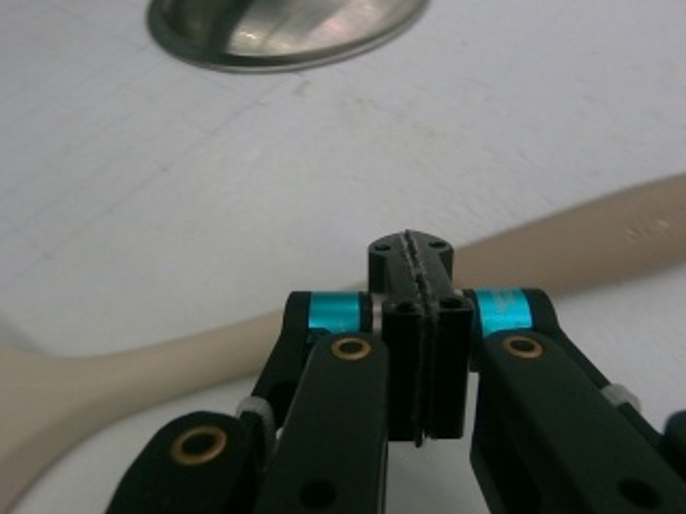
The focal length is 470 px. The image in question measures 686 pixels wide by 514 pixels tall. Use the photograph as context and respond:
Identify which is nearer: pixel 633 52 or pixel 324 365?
pixel 324 365

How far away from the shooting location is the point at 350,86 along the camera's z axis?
19.1 cm

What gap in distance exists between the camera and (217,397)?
10.6 cm

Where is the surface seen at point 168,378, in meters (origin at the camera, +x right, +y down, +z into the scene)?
(-0.040, 0.028, 0.109)

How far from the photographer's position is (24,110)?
199mm

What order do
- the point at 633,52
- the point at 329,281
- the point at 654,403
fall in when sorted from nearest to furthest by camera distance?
1. the point at 654,403
2. the point at 329,281
3. the point at 633,52

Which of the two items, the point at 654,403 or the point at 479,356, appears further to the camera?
the point at 654,403

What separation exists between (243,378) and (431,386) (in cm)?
5.1

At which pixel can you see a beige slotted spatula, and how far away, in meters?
[172,358], 0.112 meters

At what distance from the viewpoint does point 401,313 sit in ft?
0.244

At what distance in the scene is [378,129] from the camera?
17.2cm

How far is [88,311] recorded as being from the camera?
5.41 inches

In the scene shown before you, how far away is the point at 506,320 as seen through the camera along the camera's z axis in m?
0.076

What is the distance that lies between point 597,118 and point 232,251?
136mm

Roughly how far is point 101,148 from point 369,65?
113mm

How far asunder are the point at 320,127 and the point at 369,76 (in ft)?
0.122

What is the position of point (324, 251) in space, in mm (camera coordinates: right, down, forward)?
(-5, -2, 140)

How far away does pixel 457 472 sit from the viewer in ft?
0.328
